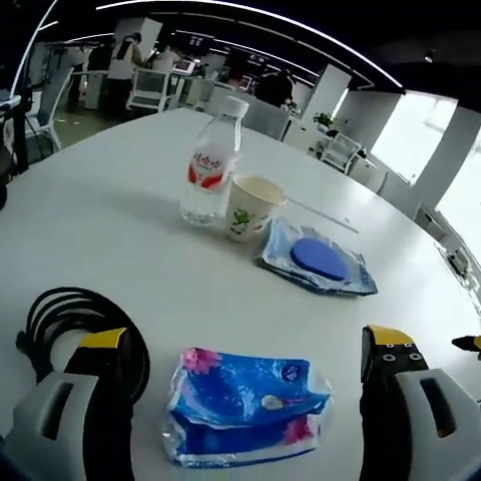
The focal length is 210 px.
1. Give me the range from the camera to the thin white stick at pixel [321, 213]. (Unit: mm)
486 millimeters
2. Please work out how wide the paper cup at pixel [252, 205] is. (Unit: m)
0.060 meters
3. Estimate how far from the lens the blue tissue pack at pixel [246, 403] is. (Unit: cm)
13.0 centimeters
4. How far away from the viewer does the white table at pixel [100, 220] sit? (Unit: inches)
9.1 inches
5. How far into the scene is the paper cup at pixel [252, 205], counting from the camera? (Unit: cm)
25.4 centimeters
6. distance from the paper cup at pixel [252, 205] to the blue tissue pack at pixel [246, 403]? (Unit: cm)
21.0 centimeters
